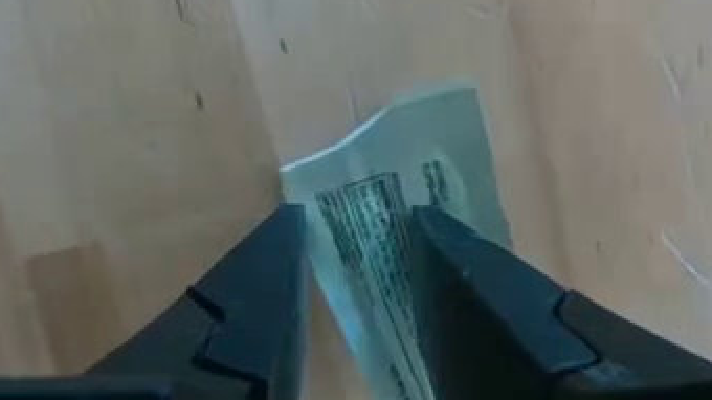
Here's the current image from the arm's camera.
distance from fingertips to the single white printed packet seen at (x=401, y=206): 7 millimeters
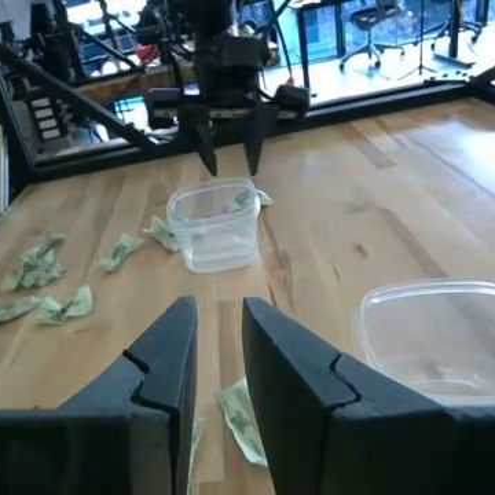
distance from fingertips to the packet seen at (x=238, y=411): 176 millimeters
